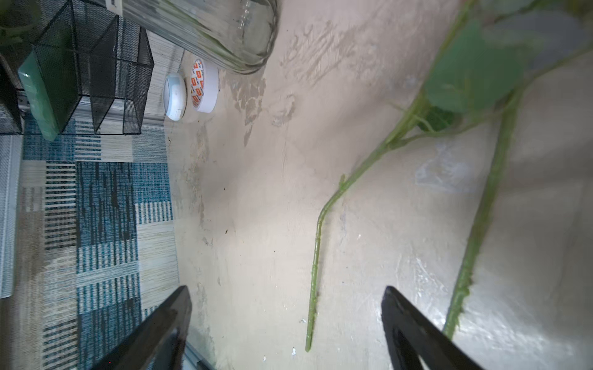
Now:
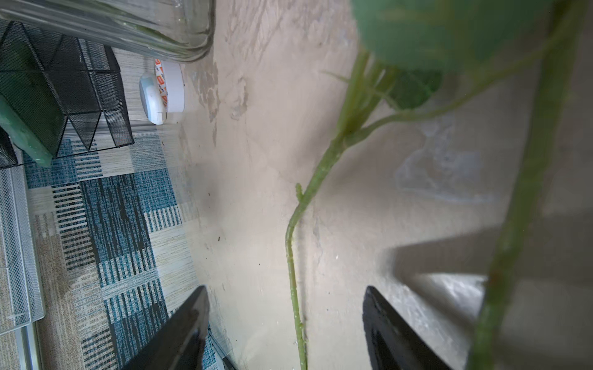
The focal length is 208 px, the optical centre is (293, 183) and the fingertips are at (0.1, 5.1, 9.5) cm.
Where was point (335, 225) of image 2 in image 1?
[361, 211]
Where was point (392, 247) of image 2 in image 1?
[407, 224]
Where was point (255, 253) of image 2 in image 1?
[271, 241]
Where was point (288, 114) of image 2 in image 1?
[333, 127]
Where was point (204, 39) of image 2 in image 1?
[259, 60]
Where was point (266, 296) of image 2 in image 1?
[275, 282]
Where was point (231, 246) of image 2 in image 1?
[241, 237]
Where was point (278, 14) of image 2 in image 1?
[337, 58]
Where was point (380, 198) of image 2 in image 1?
[401, 190]
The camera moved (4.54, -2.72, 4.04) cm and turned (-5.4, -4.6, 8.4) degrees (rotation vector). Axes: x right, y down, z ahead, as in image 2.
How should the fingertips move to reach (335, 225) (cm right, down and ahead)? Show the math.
Match in image 1: (361, 211)
Lens distortion: small
Corrected for the turn = (361, 211) rotated by (5.4, 4.6, -8.4) degrees = (382, 180)
Parallax in x = 382 - 335 = 47 px
Pixels from centre = 382 - 293 = 89 px
Depth = (focal length * move right - pixels from centre * move ahead) / parallax = (208 * 4.54 - 89 * 4.04) / 47 = (944.32 - 359.56) / 47 = 584.76 / 47 = 12.4 cm
Right of the camera = (x - centre x) * depth / focal length = (335 - 293) * 12.4 / 208 = 2.5 cm
Down from the camera = (y - centre y) * depth / focal length = (225 - 183) * 12.4 / 208 = 2.5 cm
From the fingertips = (right, down, depth) - fingertips = (2.5, 2.5, 12.4) - (0.1, 5.1, 9.5) = (2.4, -2.6, 2.9) cm
Would closing now pinch that exact spot? no
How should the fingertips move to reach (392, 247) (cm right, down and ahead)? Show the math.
Match in image 1: (407, 224)
Lens distortion: small
Corrected for the turn = (407, 224) rotated by (5.4, 4.6, -8.4) degrees = (432, 187)
Parallax in y = 187 - 247 = -60 px
Pixels from centre = 187 - 183 = 4 px
Depth = (focal length * move down - pixels from centre * move ahead) / parallax = (208 * (-2.72) - 4 * 4.04) / (-60) = (-565.76 - 16.16) / (-60) = -581.92 / (-60) = 9.7 cm
Right of the camera: about 4.6 cm
Down from the camera: about 2.8 cm
From the fingertips = (right, down, depth) - fingertips = (4.6, 2.8, 9.7) - (0.1, 5.1, 9.5) = (4.5, -2.3, 0.2) cm
Would closing now pinch that exact spot? no
